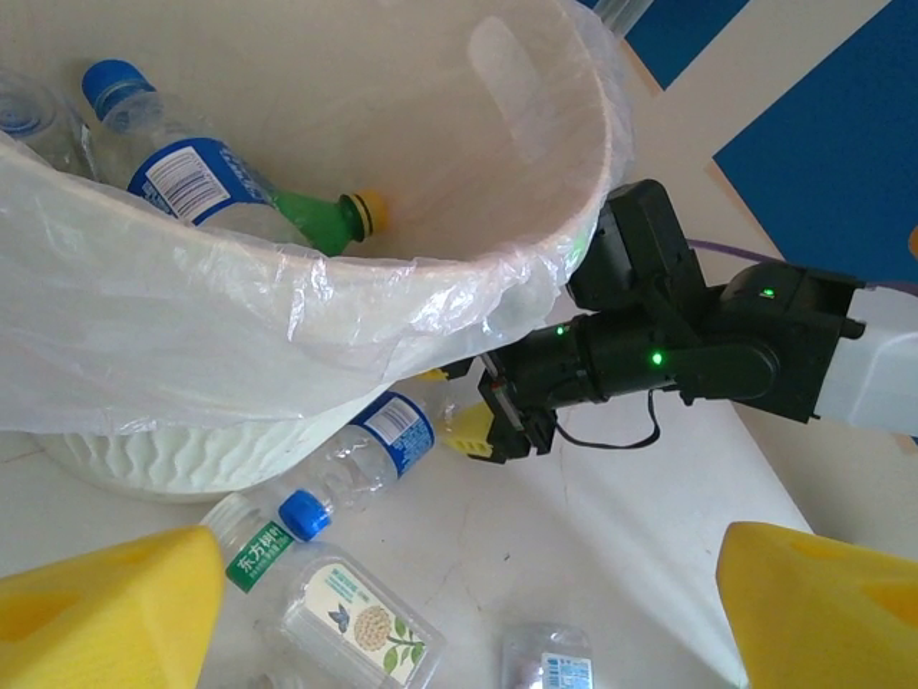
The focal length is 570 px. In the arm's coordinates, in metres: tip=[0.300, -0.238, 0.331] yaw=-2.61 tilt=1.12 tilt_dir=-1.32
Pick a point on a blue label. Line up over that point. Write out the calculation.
Blue label: at (393, 419)
Spot straight below the gripper: (206, 674)
Gap right in the picture ~ 0.081 m
Gap up in the picture ~ 0.154 m
Picture right, in the arm's axes = (cos(yaw), sin(yaw)) = (cos(-2.61), sin(-2.61)) = (-0.862, -0.507)
Picture up, in the arm's axes = (-sin(yaw), cos(yaw)) = (0.507, -0.862)
Move = gap right * picture right + gap up * picture up = 0.081 * (-0.862, -0.507) + 0.154 * (0.507, -0.862) = (0.008, -0.174) m
Goal = tip + move = (0.300, -0.238) + (0.008, -0.174) = (0.308, -0.412) m
Distance to move = sqrt(0.008**2 + (-0.174)**2) = 0.174 m
Lined up already (within 0.02 m)? 0.174 >= 0.02, so no
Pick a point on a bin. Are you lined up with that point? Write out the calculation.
Bin: at (169, 345)
Spot straight below the gripper: (206, 674)
Gap right in the picture ~ -0.057 m
Gap up in the picture ~ 0.058 m
Picture right, in the arm's axes = (cos(yaw), sin(yaw)) = (cos(-2.61), sin(-2.61)) = (-0.862, -0.507)
Picture up, in the arm's axes = (-sin(yaw), cos(yaw)) = (0.507, -0.862)
Move = gap right * picture right + gap up * picture up = -0.057 * (-0.862, -0.507) + 0.058 * (0.507, -0.862) = (0.079, -0.021) m
Goal = tip + move = (0.300, -0.238) + (0.079, -0.021) = (0.379, -0.259) m
Distance to move = sqrt(0.079**2 + (-0.021)**2) = 0.082 m
Lined up (within 0.02 m)? 0.082 >= 0.02, so no
